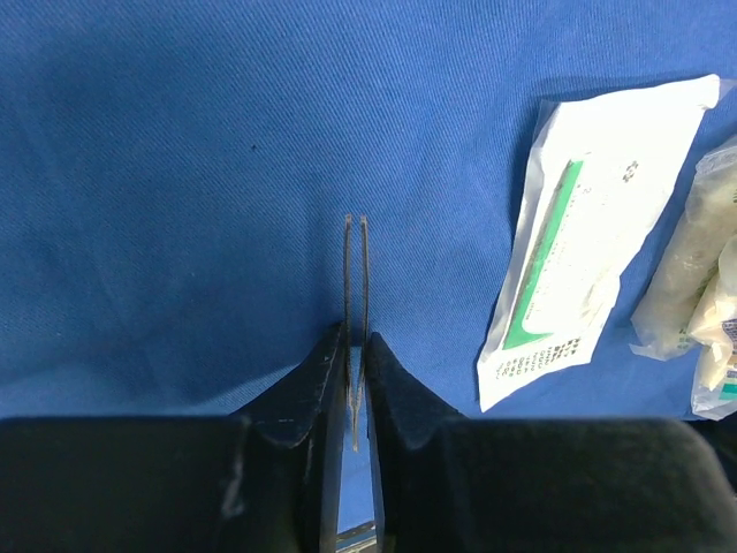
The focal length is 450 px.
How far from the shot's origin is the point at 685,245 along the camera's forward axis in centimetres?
16.1

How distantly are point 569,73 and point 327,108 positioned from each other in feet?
0.20

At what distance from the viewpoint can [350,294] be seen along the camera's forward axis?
131mm

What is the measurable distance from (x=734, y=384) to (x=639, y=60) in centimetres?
13.2

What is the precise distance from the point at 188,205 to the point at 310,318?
0.05m

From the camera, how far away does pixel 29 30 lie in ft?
0.23

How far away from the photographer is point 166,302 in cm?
11.0

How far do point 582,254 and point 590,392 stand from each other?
0.12 metres

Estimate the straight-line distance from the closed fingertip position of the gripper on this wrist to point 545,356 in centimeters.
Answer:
9.1

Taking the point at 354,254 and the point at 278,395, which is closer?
the point at 278,395

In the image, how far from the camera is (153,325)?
4.46 inches

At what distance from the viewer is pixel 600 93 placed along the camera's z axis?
0.374 ft

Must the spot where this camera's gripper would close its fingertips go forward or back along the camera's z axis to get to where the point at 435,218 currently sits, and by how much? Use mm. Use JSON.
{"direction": "back", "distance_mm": 26}

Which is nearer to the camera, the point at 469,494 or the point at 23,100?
the point at 469,494

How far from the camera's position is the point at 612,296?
0.17 metres

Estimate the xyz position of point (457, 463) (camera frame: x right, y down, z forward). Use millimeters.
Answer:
(7, 13, 32)

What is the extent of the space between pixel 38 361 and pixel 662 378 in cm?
28.2

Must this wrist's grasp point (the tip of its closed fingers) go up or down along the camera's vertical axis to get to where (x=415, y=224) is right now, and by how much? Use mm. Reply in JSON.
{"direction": "up", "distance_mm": 34}

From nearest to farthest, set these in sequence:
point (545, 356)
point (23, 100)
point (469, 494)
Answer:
point (469, 494), point (23, 100), point (545, 356)

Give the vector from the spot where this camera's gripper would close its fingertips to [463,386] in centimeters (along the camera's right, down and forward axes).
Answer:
(4.4, 2.5, 3.6)

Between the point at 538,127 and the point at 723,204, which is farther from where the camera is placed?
the point at 723,204

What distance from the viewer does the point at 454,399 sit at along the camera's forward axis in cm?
18.8

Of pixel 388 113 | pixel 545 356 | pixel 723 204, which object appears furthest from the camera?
pixel 545 356

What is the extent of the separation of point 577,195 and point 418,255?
0.159 feet

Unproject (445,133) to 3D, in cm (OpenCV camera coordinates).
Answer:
(2.0, -3.5, 10.7)

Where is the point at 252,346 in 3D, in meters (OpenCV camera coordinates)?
(-0.031, 0.019, 0.130)

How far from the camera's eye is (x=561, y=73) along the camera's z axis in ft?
0.35
